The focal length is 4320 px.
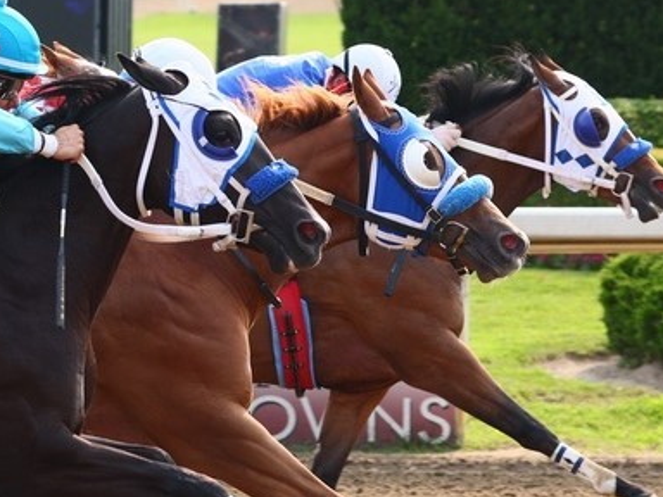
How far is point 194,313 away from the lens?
11.3 meters

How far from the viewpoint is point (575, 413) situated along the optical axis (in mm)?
19150

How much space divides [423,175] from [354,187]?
21cm

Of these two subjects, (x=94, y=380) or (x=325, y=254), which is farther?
(x=325, y=254)

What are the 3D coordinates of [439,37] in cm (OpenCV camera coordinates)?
(87, -171, 3499)

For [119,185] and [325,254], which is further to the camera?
[325,254]

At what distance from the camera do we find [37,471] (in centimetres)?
962

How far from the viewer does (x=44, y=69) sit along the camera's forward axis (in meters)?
10.9

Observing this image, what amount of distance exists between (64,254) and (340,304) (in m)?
3.47

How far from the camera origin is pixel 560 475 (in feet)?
55.8

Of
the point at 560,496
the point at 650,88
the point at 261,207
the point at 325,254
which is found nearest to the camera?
the point at 261,207

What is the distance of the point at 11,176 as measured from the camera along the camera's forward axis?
33.3ft

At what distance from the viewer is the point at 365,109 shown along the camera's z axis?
1193 cm

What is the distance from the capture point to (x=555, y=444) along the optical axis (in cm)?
1338

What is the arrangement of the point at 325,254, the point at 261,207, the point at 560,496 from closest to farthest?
the point at 261,207
the point at 325,254
the point at 560,496

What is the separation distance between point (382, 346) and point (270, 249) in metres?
3.40

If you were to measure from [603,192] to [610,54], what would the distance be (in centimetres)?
2075

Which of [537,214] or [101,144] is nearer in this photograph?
[101,144]

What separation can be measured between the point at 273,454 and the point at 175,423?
0.31 m

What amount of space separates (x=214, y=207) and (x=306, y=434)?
287 inches

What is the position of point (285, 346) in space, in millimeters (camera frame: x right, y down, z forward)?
(-143, 305, 13527)

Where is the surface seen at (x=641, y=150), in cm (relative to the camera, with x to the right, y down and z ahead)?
(108, -34, 1511)

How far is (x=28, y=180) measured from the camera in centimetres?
1014
